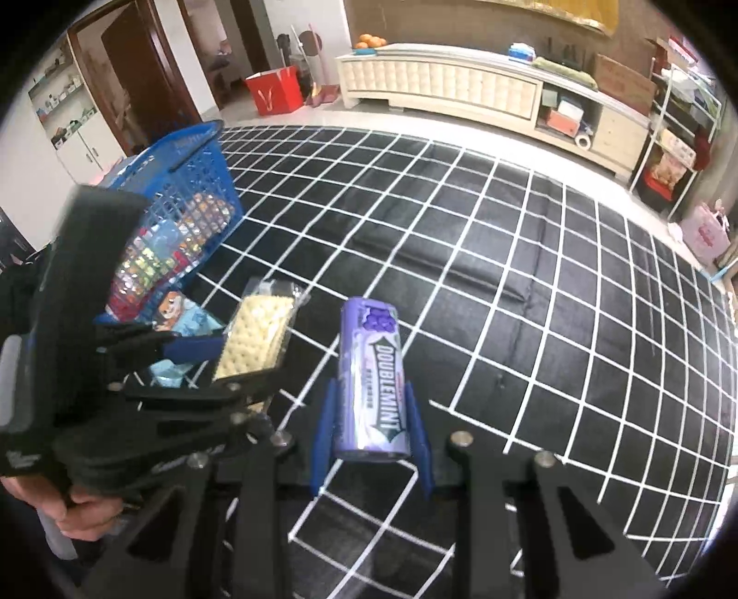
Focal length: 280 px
Find the real distance, not the image one, between pixel [507, 169] and pixel [435, 99]. I need it in centimeters.
About 124.9 centimetres.
How far into the scene is pixel [435, 99], counting from the camera in centimeters?
About 115.6 centimetres.
Distance, pixel [550, 219] to pixel [596, 275] in centimeters?
About 8.9 centimetres.
How far off is pixel [304, 442] from whoever took this picture in centimeters?
About 7.9 centimetres.
